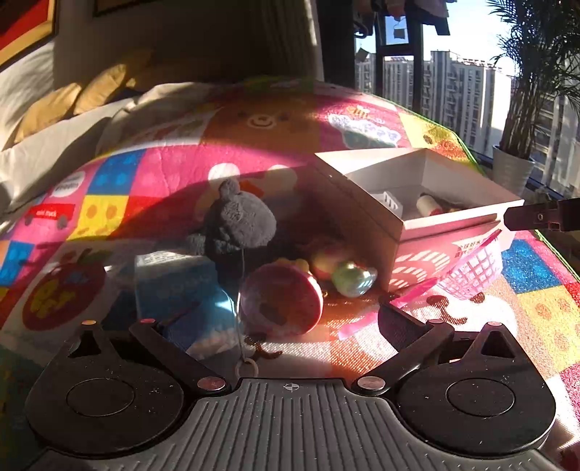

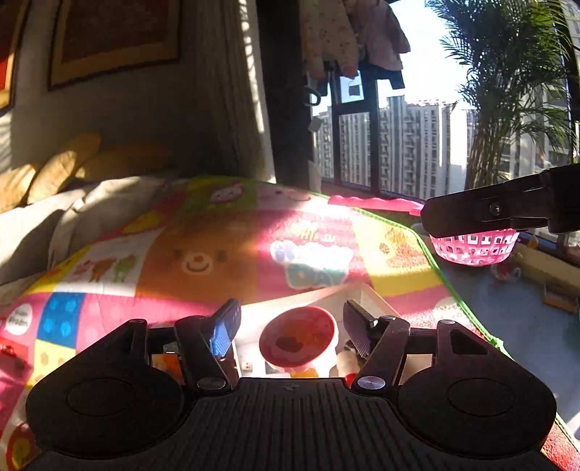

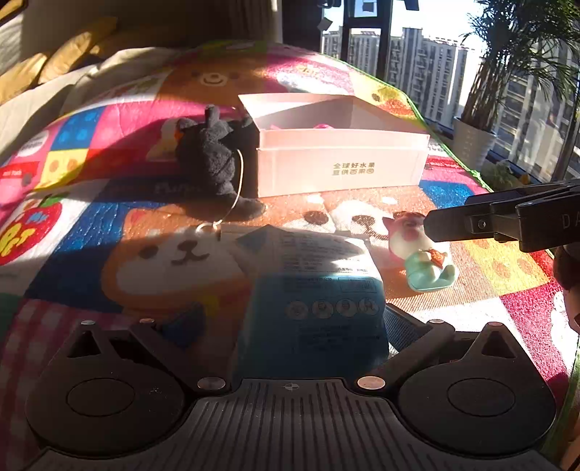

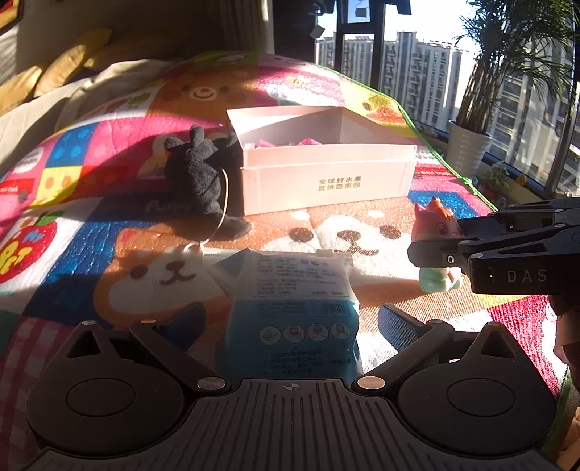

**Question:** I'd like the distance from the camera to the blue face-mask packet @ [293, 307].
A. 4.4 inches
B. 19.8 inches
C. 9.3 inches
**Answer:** A

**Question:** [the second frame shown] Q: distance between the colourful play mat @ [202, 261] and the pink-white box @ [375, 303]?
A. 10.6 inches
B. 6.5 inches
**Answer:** A

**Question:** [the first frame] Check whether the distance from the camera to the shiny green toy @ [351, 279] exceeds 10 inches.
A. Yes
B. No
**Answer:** B

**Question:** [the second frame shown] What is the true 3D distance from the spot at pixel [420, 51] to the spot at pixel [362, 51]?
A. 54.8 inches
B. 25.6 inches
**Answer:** B

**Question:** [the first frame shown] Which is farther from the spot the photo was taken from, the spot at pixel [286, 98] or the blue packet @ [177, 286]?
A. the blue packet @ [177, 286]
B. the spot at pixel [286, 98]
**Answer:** B

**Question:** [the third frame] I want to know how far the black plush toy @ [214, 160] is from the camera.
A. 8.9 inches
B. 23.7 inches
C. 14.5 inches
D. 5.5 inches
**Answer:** A

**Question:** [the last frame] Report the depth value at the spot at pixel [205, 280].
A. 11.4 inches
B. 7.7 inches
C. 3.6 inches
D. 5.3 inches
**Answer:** B

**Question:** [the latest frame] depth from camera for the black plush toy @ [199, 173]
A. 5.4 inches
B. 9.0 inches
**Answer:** B

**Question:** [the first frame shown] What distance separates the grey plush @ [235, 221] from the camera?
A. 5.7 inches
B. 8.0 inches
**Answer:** B

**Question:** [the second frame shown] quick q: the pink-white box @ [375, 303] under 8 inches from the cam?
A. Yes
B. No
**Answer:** B

